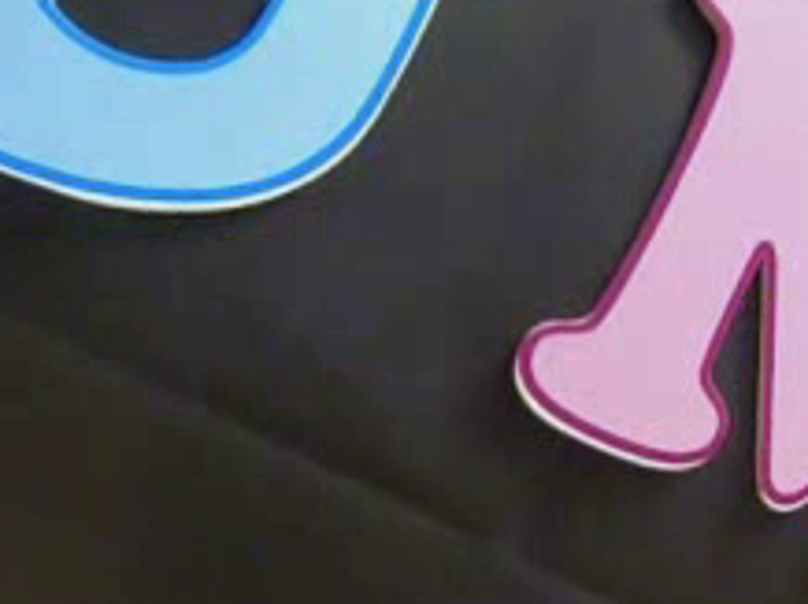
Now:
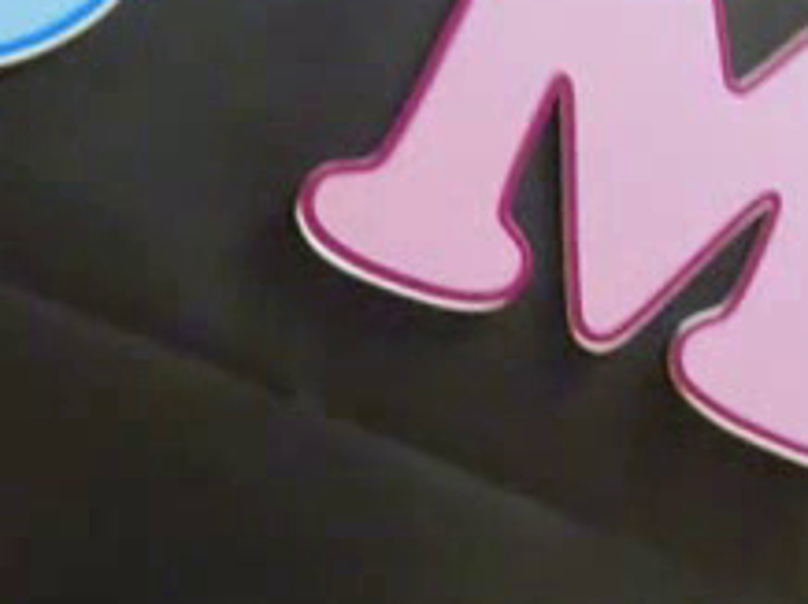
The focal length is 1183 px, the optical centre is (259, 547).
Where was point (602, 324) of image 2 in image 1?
[788, 485]
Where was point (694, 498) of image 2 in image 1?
out of view
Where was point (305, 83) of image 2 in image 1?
[524, 235]
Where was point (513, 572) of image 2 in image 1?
out of view
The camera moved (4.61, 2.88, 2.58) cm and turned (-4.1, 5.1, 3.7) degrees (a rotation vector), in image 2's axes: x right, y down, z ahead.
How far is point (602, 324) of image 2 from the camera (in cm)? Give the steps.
Same point in image 1: (788, 485)
Lens distortion: too large to triangulate
Depth by eye ≈ 54.3 cm
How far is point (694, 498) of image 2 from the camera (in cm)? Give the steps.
Same point in image 1: out of view, so can't triangulate
Depth by eye ≈ 57.5 cm
